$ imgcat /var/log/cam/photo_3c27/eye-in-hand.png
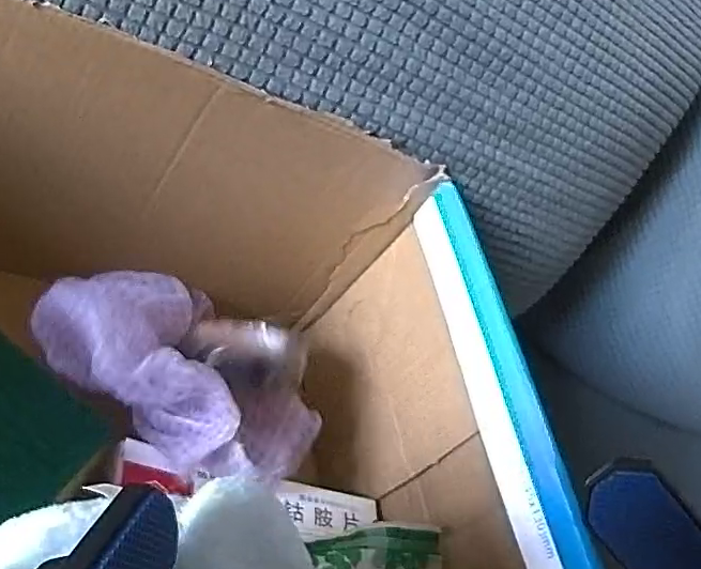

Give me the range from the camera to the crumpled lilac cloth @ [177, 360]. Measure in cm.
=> It's about 20.7 cm away.
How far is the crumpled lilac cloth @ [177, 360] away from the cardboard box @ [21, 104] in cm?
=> My estimate is 10.2 cm.
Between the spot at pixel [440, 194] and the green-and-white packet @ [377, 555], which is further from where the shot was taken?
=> The spot at pixel [440, 194] is the more distant one.
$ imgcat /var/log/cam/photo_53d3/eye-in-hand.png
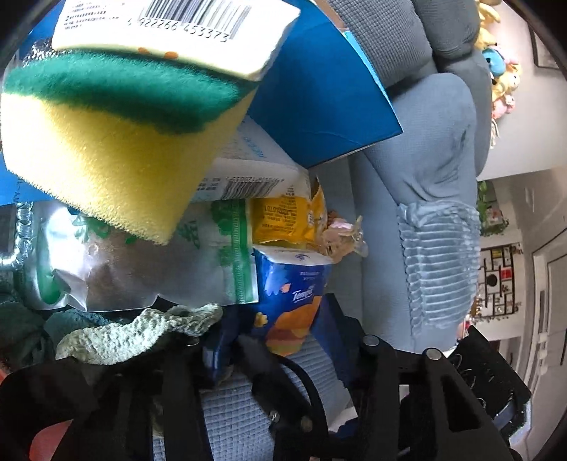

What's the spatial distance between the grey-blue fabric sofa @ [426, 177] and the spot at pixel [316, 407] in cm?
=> About 61.2 cm, straight-line.
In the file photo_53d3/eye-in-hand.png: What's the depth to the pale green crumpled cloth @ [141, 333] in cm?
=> I'd estimate 5.4 cm.
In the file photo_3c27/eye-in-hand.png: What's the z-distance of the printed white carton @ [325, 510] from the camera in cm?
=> Close to 22.7 cm.
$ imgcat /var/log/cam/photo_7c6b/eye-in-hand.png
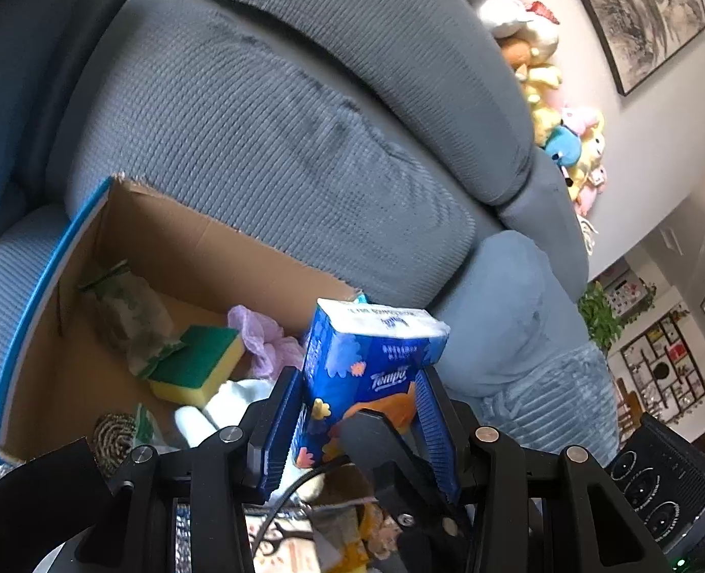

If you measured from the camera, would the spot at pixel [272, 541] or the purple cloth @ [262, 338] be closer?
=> The spot at pixel [272, 541].
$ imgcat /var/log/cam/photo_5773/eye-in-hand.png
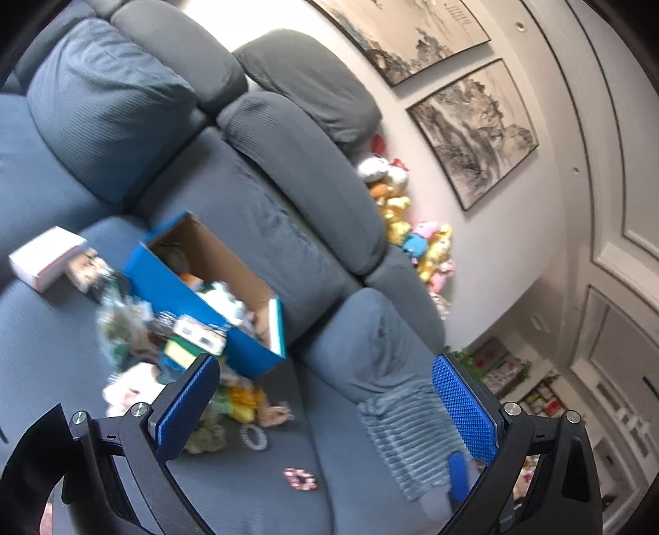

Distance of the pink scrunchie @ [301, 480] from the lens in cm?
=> The pink scrunchie @ [301, 480] sits about 37.1 cm away.
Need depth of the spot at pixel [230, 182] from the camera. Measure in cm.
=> Close to 54.6 cm.
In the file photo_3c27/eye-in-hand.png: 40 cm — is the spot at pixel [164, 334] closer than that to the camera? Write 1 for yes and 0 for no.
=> 1
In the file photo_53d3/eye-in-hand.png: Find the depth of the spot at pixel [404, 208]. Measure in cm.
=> Somewhere near 60.6 cm.
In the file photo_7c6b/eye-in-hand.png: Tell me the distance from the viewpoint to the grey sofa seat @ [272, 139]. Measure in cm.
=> 26.1 cm.
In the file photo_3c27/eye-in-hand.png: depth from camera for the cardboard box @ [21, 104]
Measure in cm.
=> Approximately 19.9 cm.
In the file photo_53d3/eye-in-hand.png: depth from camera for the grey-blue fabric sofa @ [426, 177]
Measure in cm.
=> 49.8 cm.
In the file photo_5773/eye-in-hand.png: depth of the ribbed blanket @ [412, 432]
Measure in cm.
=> Close to 77.1 cm.
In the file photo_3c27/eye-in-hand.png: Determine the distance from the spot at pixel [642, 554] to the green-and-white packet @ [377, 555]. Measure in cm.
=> Roughly 10.4 cm.
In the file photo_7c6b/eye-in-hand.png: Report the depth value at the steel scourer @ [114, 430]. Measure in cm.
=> I'd estimate 17.4 cm.
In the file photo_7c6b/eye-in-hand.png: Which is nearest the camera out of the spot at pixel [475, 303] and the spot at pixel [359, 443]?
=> The spot at pixel [359, 443] is closest.
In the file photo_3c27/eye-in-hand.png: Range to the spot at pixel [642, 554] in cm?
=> It's 11.1 cm away.
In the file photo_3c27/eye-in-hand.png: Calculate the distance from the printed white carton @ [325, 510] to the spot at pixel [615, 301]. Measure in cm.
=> Estimated: 32.3 cm.
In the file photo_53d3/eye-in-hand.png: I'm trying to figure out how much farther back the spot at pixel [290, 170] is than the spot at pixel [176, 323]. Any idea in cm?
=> Something like 4.0 cm.
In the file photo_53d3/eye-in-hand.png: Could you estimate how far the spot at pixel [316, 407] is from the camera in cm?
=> That's 6.8 cm.
